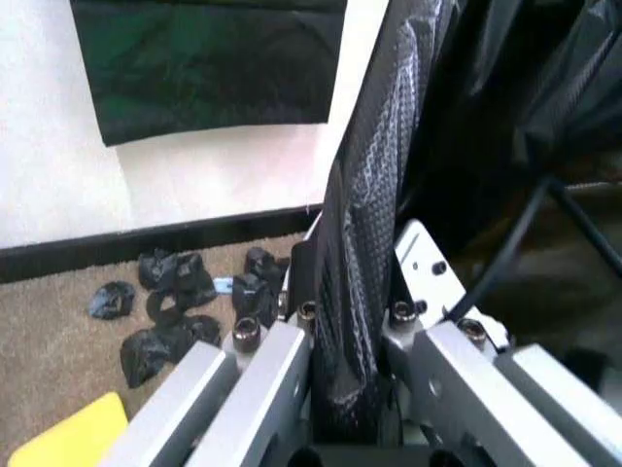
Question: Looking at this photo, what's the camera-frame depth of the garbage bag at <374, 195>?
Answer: 0.090 metres.

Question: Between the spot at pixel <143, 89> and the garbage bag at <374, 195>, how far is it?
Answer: 0.351 metres.

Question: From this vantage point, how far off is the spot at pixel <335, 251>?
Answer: 0.093 metres.

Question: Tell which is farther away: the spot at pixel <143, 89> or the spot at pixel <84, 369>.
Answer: The spot at pixel <84, 369>.

